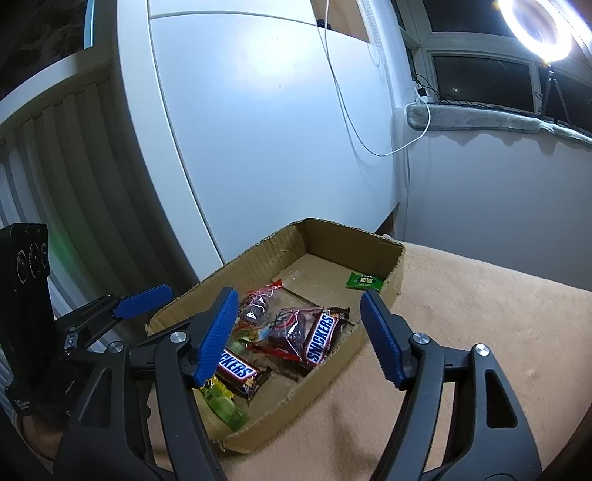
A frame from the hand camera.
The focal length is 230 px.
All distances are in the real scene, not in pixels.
distance from the spot at [315, 104] to the spot at [485, 230]: 63.0 centimetres.
the spot at [349, 77] depth estimate: 39.7 centimetres.
deeper of the spot at [270, 326] and the spot at [315, 104]: The spot at [315, 104].
the spot at [313, 188] depth from viewpoint: 38.6 centimetres.
the spot at [284, 173] observed depth: 33.0 centimetres.
more distant of the spot at [333, 155] / the spot at [485, 230]: The spot at [485, 230].
Distance (the spot at [270, 326], the spot at [349, 77]): 48.4 centimetres.
